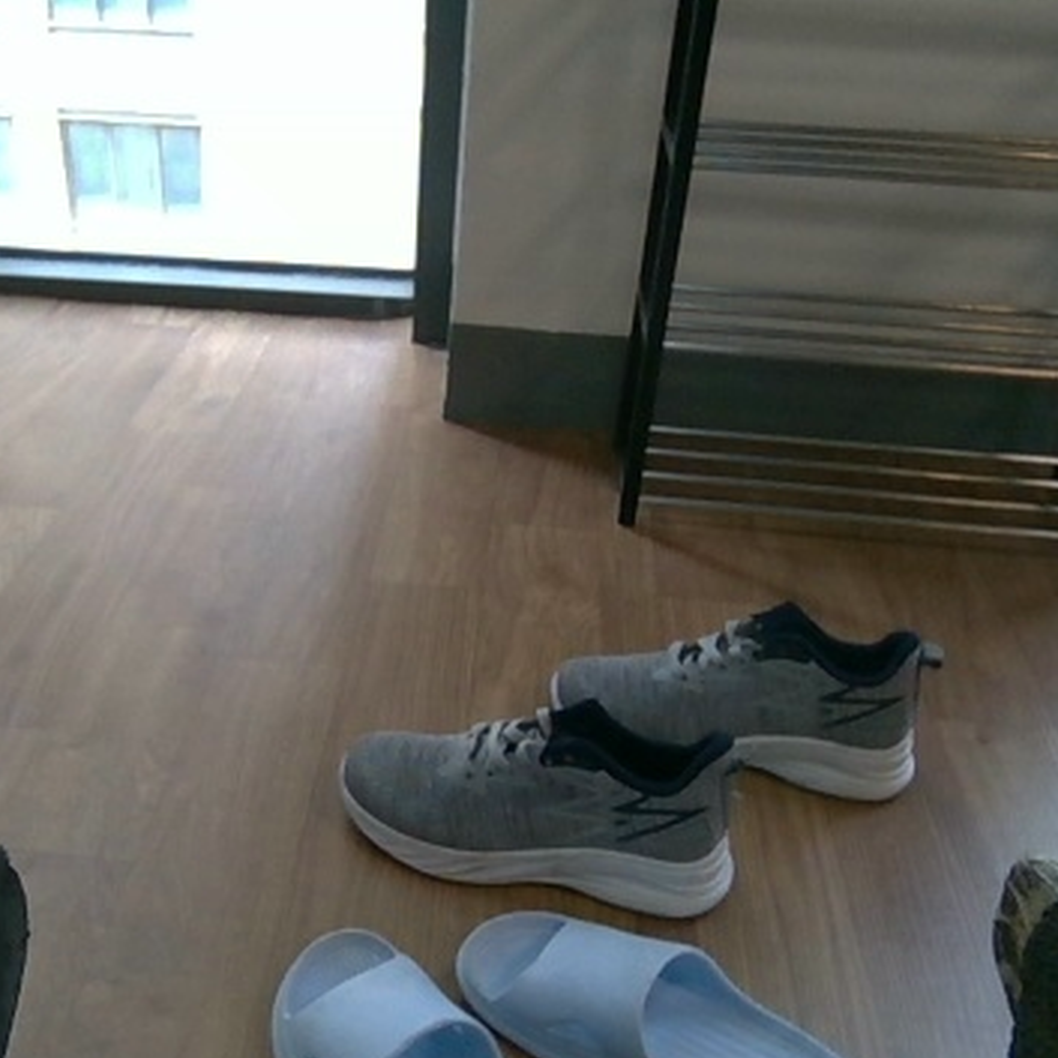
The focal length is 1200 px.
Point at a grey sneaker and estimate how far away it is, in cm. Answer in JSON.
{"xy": [561, 798], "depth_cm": 73.9}
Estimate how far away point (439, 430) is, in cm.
138.9
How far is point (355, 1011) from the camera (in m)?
0.630
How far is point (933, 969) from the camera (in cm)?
72.5
